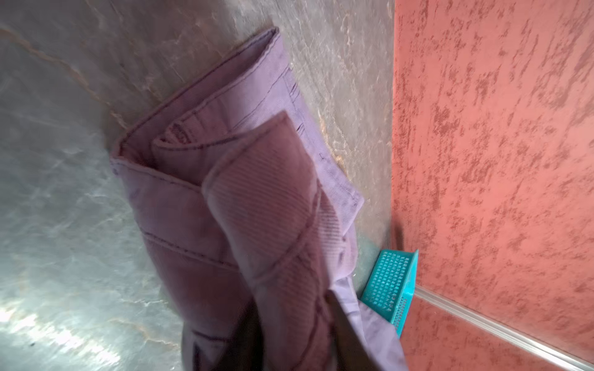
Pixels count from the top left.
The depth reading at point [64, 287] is 123 mm.
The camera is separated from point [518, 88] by 392 mm.
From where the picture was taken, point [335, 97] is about 313 mm away.
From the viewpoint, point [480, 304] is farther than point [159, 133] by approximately 636 mm.
